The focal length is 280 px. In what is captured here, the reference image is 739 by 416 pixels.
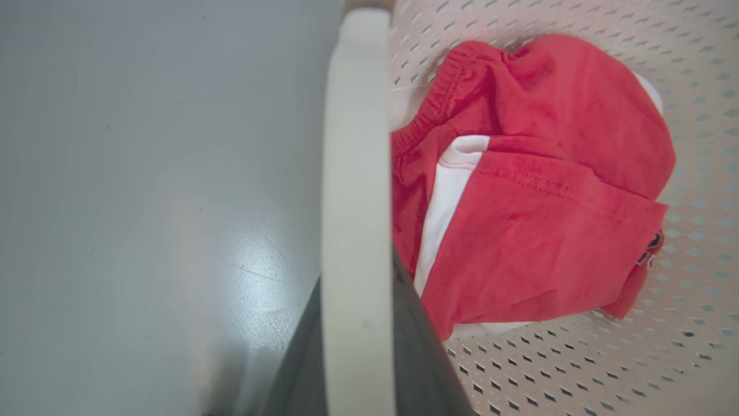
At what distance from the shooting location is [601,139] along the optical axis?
18.6cm

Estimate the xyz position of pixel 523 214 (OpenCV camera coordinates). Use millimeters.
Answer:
(88, 8, 155)

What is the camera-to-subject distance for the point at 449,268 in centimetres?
16.2

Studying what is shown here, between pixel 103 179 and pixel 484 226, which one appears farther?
pixel 103 179

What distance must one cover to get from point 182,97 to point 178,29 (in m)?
0.077

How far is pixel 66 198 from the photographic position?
11.12 inches

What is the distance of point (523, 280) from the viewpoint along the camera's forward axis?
0.162 m

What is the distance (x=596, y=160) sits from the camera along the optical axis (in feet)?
0.613

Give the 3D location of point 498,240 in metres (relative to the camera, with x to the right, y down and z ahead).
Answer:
(0.073, 0.022, 0.154)

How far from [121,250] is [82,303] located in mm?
71

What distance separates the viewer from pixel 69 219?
0.920 feet

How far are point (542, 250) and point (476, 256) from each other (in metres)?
0.041

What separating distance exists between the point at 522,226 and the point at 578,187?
0.044 metres

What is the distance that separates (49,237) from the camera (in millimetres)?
279

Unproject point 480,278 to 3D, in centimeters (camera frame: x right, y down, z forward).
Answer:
(6.5, 4.4, 15.9)

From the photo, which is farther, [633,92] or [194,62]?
[194,62]

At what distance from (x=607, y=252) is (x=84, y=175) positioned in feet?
1.539

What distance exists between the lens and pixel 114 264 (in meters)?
0.279

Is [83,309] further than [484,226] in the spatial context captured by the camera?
Yes

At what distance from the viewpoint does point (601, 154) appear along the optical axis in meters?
0.187

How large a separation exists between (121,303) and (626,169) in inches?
17.78
